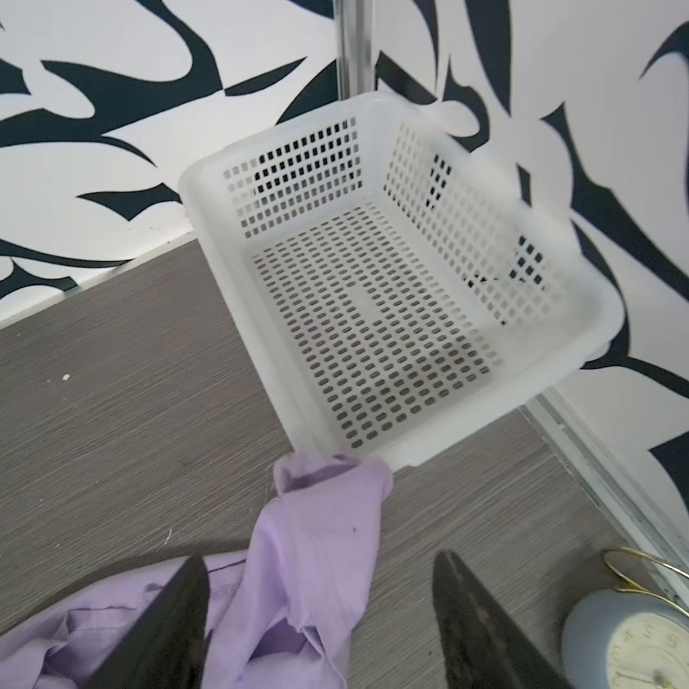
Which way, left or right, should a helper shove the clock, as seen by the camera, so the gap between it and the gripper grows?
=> right
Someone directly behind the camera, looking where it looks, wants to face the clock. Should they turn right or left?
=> right
